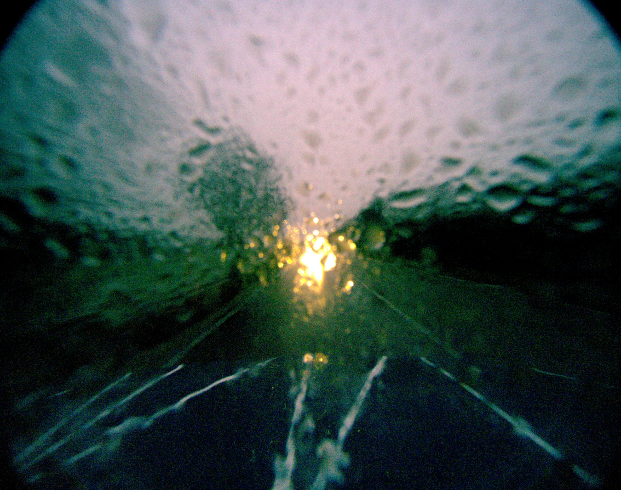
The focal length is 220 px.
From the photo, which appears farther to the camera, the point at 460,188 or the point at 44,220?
the point at 460,188

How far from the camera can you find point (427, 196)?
1981cm

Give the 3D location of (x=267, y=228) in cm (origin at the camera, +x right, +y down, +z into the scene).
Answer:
(-685, -300, 3418)

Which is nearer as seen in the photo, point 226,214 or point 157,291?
point 226,214

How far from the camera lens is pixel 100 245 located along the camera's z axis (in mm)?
5757

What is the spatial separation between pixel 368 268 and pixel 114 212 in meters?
12.9

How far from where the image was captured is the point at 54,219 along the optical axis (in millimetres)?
4985

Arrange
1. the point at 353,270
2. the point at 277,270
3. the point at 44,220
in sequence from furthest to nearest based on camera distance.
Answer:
the point at 277,270, the point at 353,270, the point at 44,220

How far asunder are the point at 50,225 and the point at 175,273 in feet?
99.9

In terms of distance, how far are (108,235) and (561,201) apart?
1964cm

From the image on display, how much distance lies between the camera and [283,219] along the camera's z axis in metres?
36.9

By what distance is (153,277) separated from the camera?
2876cm

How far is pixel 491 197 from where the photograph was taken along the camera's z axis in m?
18.1

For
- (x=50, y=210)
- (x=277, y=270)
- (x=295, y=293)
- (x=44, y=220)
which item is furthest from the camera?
(x=277, y=270)

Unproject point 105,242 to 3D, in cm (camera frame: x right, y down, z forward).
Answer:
(-551, -13, 581)

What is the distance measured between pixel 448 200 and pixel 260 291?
17.7 m

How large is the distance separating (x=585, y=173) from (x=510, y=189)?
9.20 m

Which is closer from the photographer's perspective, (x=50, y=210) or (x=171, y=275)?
(x=50, y=210)

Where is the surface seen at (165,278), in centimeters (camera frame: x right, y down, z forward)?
(-1809, 389, 2699)

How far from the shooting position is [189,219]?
14.0 metres

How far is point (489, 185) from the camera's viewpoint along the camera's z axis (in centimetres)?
1813

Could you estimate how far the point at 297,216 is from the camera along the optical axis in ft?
116

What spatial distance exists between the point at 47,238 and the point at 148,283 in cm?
2212
